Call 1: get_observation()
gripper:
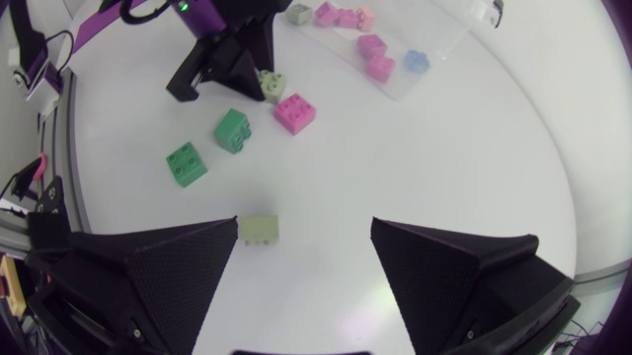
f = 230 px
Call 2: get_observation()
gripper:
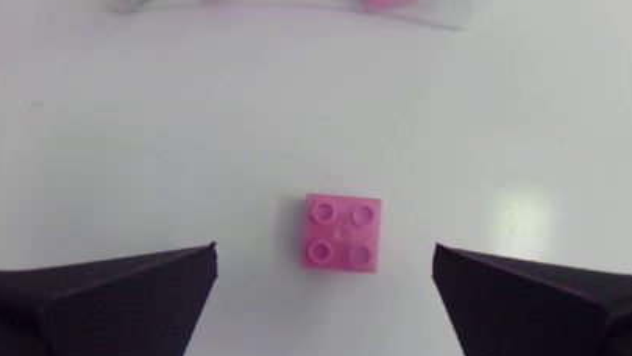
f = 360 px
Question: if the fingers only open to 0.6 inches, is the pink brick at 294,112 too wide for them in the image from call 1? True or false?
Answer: True

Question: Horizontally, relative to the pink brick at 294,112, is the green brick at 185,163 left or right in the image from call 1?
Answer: left

